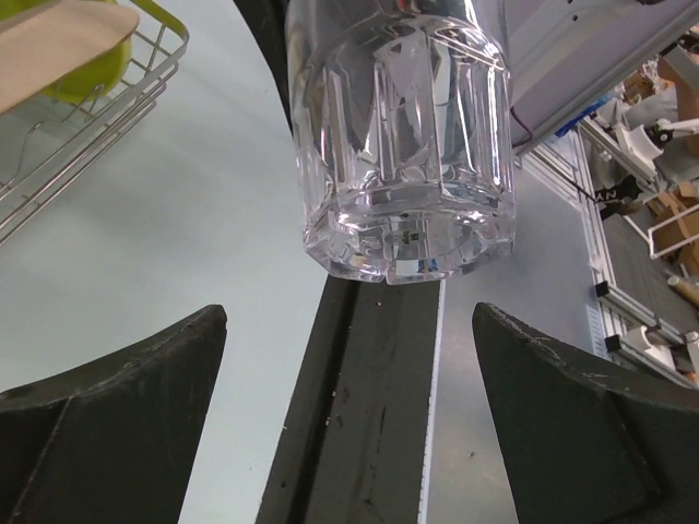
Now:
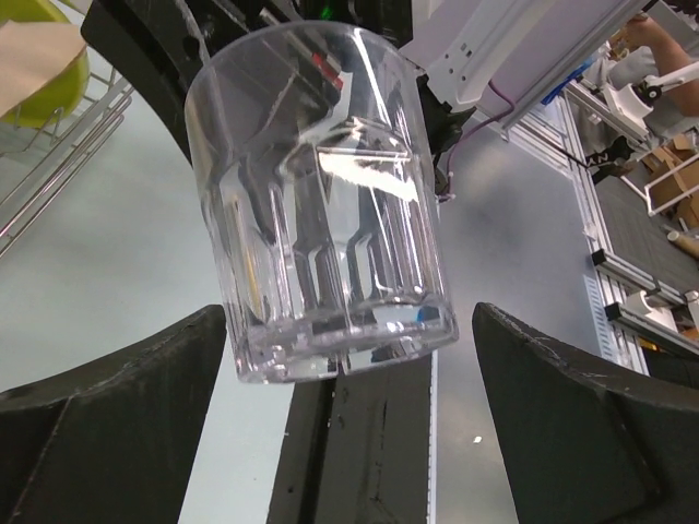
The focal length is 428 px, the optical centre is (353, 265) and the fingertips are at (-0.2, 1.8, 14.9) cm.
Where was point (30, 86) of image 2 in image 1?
[72, 62]
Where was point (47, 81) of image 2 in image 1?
[91, 58]
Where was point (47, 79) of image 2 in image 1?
[91, 56]
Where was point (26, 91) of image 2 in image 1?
[69, 65]
